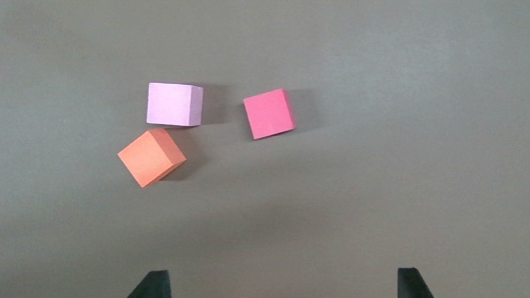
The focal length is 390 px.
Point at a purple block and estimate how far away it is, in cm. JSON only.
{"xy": [174, 102], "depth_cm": 55.4}
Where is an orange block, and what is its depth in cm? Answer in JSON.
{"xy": [152, 156], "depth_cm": 56.0}
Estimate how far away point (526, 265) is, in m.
0.608
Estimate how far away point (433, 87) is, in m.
0.599
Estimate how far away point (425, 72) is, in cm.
59.8
